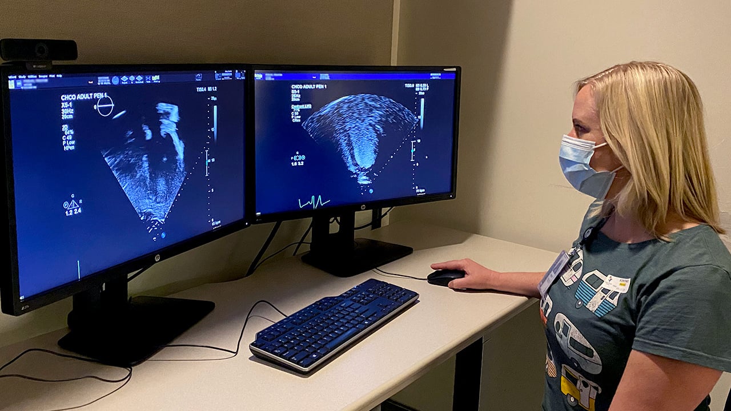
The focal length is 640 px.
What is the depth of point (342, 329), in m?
1.310
